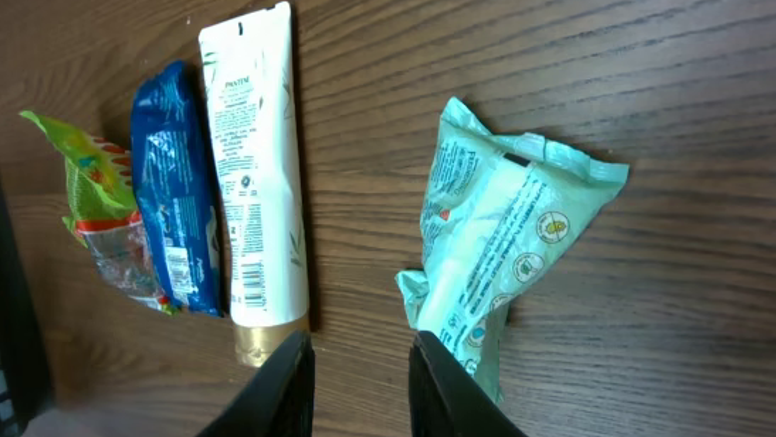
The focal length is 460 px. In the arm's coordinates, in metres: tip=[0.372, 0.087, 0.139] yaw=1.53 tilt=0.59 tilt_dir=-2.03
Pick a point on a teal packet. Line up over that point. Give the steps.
Teal packet: at (519, 189)
Spot straight below the gripper: (499, 229)
Error right in the image ≈ 0.006 m
Error up in the image ≈ 0.016 m
Image right, in the arm's axes = (cos(yaw), sin(yaw)) = (cos(1.53), sin(1.53)) = (0.041, 0.999)
Image up, in the arm's axes = (-sin(yaw), cos(yaw)) = (-0.999, 0.041)
Move = error right * image right + error up * image up = 0.006 * (0.041, 0.999) + 0.016 * (-0.999, 0.041) = (-0.016, 0.007) m
New position = tip + move = (0.372, 0.087) + (-0.016, 0.007) = (0.356, 0.094) m
Length of the move = sqrt((-0.016)^2 + 0.007^2) = 0.017 m
Already lined up (within 0.02 m)? 0.017 < 0.02, so yes
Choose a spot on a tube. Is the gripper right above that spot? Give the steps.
Tube: at (244, 46)
Spot straight below the gripper: (499, 229)
Error right in the image ≈ -0.167 m
Error up in the image ≈ 0.081 m
Image right, in the arm's axes = (cos(yaw), sin(yaw)) = (cos(1.53), sin(1.53)) = (0.041, 0.999)
Image up, in the arm's axes = (-sin(yaw), cos(yaw)) = (-0.999, 0.041)
Move = error right * image right + error up * image up = -0.167 * (0.041, 0.999) + 0.081 * (-0.999, 0.041) = (-0.088, -0.164) m
New position = tip + move = (0.372, 0.087) + (-0.088, -0.164) = (0.284, -0.077) m
Length of the move = sqrt((-0.088)^2 + (-0.164)^2) = 0.186 m
Lined up (within 0.02 m)? 0.186 >= 0.02, so no
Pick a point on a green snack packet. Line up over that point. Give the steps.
Green snack packet: at (102, 222)
Spot straight below the gripper: (499, 229)
Error right in the image ≈ -0.283 m
Error up in the image ≈ -0.039 m
Image right, in the arm's axes = (cos(yaw), sin(yaw)) = (cos(1.53), sin(1.53)) = (0.041, 0.999)
Image up, in the arm's axes = (-sin(yaw), cos(yaw)) = (-0.999, 0.041)
Move = error right * image right + error up * image up = -0.283 * (0.041, 0.999) + (-0.039) * (-0.999, 0.041) = (0.027, -0.284) m
New position = tip + move = (0.372, 0.087) + (0.027, -0.284) = (0.399, -0.197) m
Length of the move = sqrt(0.027^2 + (-0.284)^2) = 0.285 m
Already lined up (within 0.02 m)? 0.285 >= 0.02, so no
